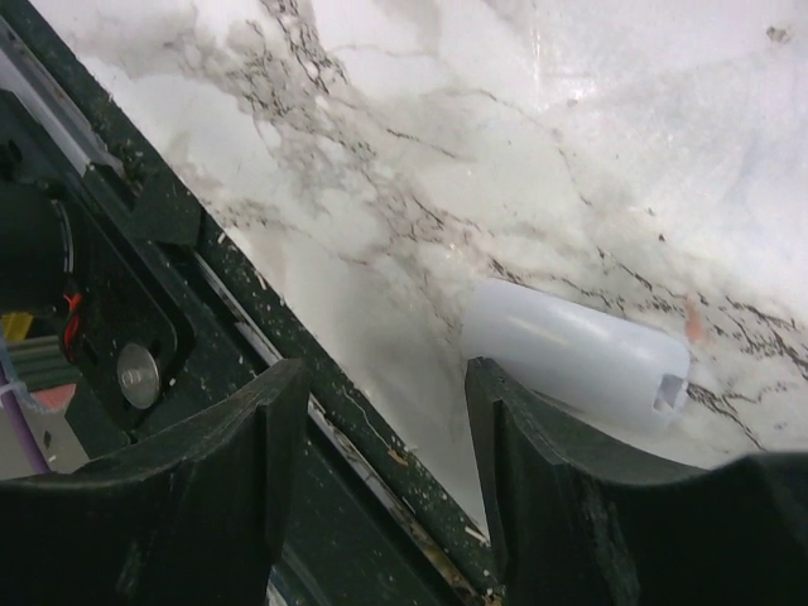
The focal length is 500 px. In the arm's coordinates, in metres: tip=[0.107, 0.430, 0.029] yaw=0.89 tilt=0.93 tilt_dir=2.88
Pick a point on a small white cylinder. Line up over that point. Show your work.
Small white cylinder: pixel (615, 369)
Spot straight below the gripper: (413, 362)
Gap right in the picture ~ 0.063 m
Gap up in the picture ~ 0.003 m
Picture right, in the arm's axes = (cos(yaw), sin(yaw)) = (cos(0.89), sin(0.89)) = (0.629, 0.777)
Picture up, in the arm's axes = (-sin(yaw), cos(yaw)) = (-0.777, 0.629)
Move = gap right * picture right + gap up * picture up = 0.063 * (0.629, 0.777) + 0.003 * (-0.777, 0.629) = (0.037, 0.051) m
Goal = tip + move = (0.107, 0.430) + (0.037, 0.051) = (0.144, 0.481) m
Distance to move = sqrt(0.037**2 + 0.051**2) = 0.063 m
Lined up already (within 0.02 m)? 0.063 >= 0.02, so no
